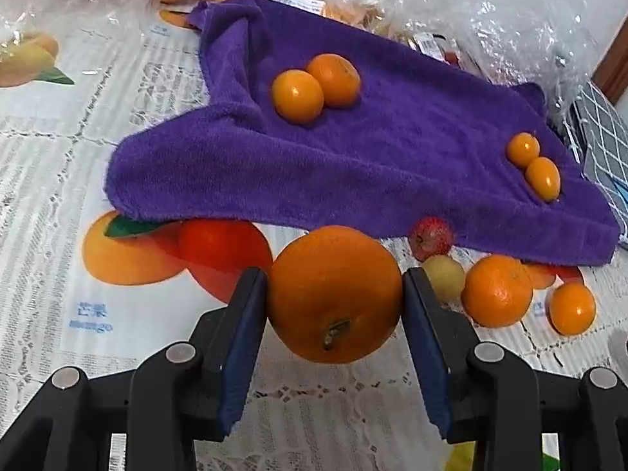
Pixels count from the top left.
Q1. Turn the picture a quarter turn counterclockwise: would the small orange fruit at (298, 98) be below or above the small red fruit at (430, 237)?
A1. below

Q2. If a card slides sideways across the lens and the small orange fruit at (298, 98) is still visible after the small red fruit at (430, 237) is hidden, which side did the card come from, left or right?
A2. right

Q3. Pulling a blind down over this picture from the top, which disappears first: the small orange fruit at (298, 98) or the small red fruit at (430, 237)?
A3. the small orange fruit

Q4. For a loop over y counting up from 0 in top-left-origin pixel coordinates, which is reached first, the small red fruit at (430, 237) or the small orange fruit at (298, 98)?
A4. the small orange fruit

